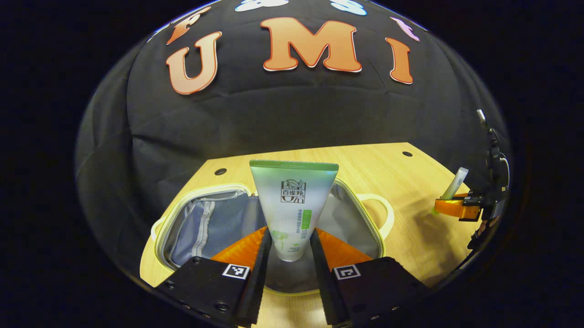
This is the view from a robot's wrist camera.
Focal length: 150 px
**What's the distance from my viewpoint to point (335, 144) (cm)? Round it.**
63 cm

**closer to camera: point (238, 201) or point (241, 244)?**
point (241, 244)

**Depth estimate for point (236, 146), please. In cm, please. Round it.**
62 cm

